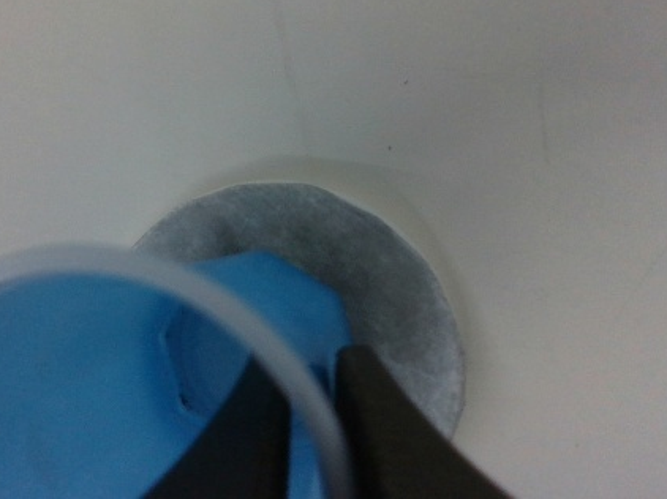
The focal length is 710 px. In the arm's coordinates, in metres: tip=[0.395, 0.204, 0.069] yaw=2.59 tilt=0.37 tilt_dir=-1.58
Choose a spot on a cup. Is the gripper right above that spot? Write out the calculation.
Cup: pixel (106, 389)
Where the gripper would land: (310, 403)
Error right in the picture ≈ -0.049 m
Error up in the picture ≈ -0.009 m
Picture right, in the arm's axes = (cos(yaw), sin(yaw)) = (cos(2.59), sin(2.59)) = (-0.852, 0.524)
Picture up, in the arm's axes = (-sin(yaw), cos(yaw)) = (-0.524, -0.852)
Move = error right × picture right + error up × picture up = -0.049 × (-0.852, 0.524) + (-0.009) × (-0.524, -0.852) = (0.046, -0.018) m
Goal = tip + move = (0.395, 0.204) + (0.046, -0.018) = (0.441, 0.186) m
Distance to move = √(0.046² + (-0.018)²) = 0.049 m
Lined up (within 0.02 m)? 0.049 ≥ 0.02, so no
